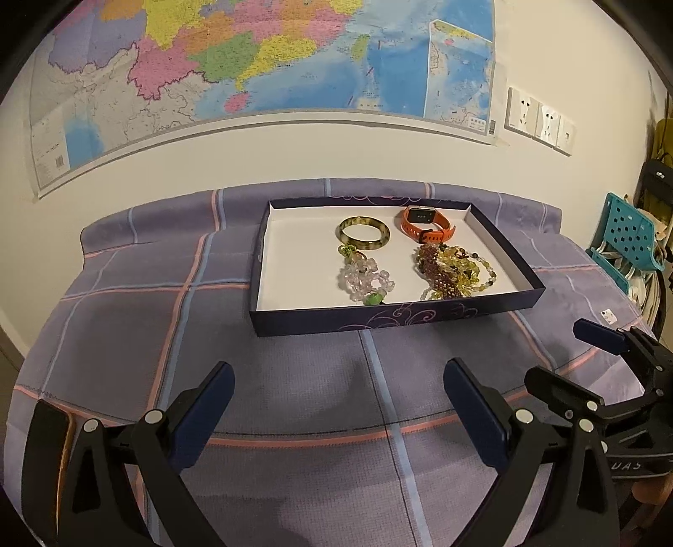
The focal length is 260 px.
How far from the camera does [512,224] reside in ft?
1.438

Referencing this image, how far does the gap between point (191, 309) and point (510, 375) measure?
0.292m

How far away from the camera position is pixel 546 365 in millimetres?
176

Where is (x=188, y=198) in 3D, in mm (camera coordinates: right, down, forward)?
(-233, -144, 337)

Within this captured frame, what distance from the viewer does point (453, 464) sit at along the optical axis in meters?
0.125

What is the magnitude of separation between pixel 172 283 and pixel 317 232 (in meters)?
0.181

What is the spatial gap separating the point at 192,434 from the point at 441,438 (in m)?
0.147

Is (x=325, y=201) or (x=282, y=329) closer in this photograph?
(x=282, y=329)

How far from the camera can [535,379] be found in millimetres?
107

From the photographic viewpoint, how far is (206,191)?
343 mm

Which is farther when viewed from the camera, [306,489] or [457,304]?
[457,304]

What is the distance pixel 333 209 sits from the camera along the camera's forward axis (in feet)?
1.072

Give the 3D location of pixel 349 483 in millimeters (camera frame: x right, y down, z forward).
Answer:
(7, 113, 120)

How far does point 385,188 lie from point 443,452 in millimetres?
361

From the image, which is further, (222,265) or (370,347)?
(222,265)

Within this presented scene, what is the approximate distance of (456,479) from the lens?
0.117 meters

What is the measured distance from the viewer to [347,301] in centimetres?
23.1
